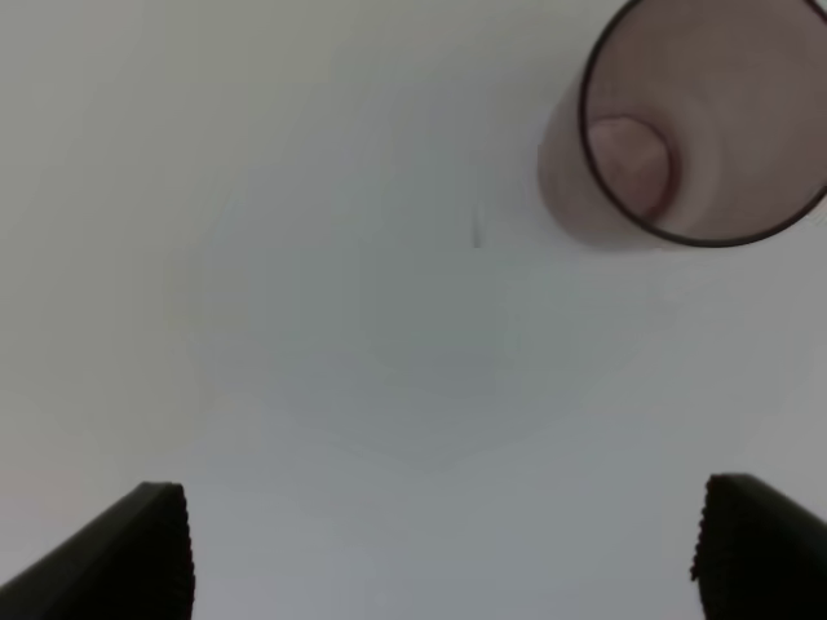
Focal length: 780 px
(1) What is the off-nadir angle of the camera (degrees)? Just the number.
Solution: 1
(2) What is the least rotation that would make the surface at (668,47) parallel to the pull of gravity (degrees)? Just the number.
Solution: 0
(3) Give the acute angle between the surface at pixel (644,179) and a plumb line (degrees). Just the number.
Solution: 86
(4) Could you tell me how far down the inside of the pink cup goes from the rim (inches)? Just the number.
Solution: 3.7
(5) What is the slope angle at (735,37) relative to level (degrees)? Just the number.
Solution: 83
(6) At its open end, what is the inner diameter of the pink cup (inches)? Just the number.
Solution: 2.4
